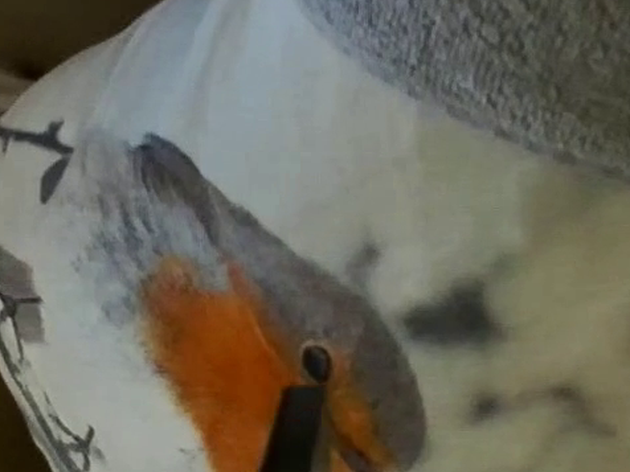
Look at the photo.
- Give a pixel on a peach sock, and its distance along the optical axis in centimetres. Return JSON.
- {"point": null, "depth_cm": null}
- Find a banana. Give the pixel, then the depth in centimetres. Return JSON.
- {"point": null, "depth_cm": null}
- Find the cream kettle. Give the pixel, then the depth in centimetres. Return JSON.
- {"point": null, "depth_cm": null}
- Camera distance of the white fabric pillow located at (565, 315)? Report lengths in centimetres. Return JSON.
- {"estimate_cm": 21.1}
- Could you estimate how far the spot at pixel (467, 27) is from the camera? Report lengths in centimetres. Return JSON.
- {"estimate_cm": 18.9}
